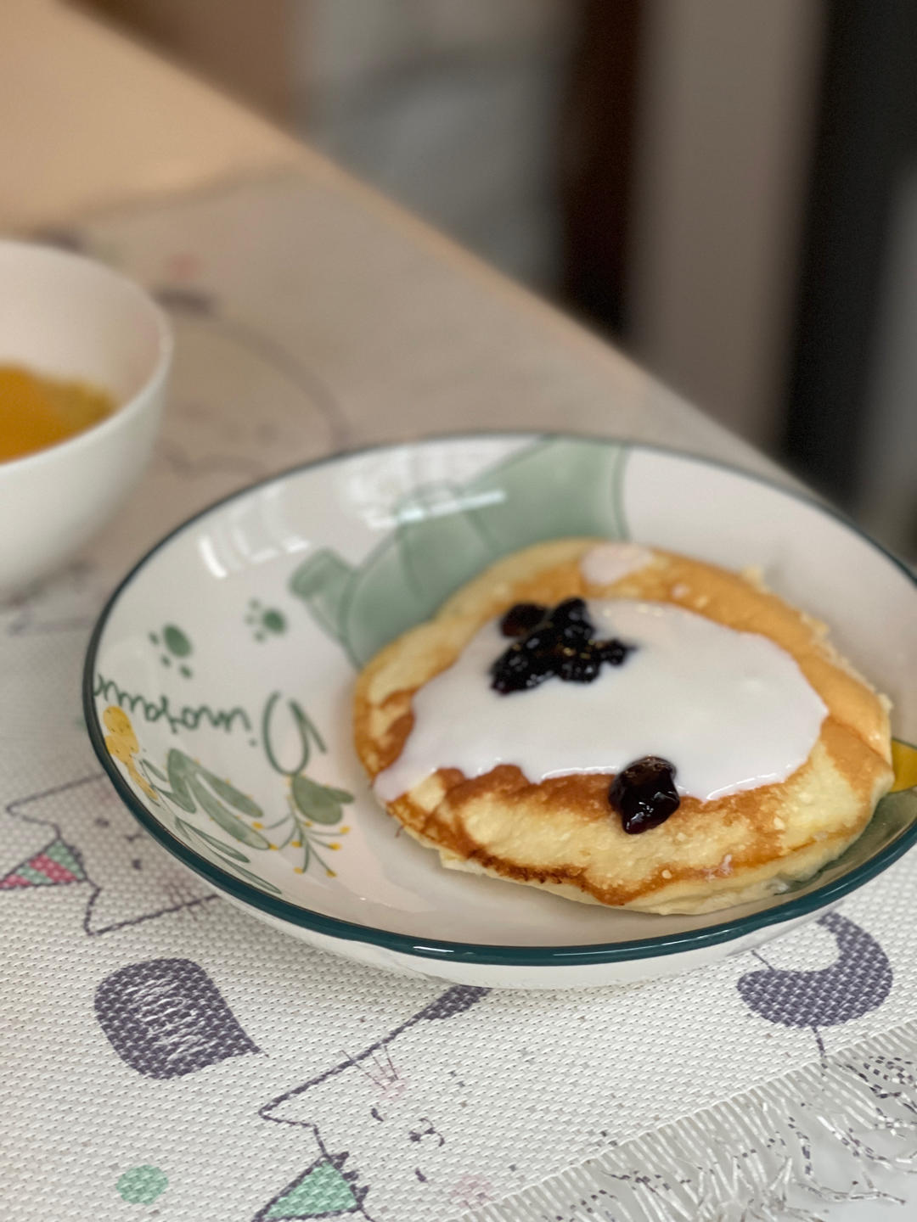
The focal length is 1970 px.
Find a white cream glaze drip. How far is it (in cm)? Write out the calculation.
Position in the image: (624, 709)
Opposite edges: (414, 724), (818, 697)
Apparent size = √((818 - 414)² + (724 - 697)²) = 405 px
Physical size ≈ 9.0 cm
Distance from the camera = focal length × physical size / apparent size = 1970 × 9.0 / 405 = 43.8 cm
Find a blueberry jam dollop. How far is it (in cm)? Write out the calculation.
Position in the image: (552, 647)
Opposite edges: (500, 654), (631, 646)
Apparent size = √((631 - 500)² + (654 - 646)²) = 131 px
Physical size ≈ 3.0 cm
Distance from the camera = focal length × physical size / apparent size = 1970 × 3.0 / 131 = 45.1 cm
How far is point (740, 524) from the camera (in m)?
0.507
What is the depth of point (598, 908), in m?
0.414
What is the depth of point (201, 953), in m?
0.418
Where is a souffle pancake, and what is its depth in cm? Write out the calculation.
Position in the image: (622, 730)
Opposite edges: (355, 700), (891, 759)
Apparent size = √((891 - 355)² + (759 - 700)²) = 539 px
Physical size ≈ 12.0 cm
Distance from the camera = focal length × physical size / apparent size = 1970 × 12.0 / 539 = 43.9 cm
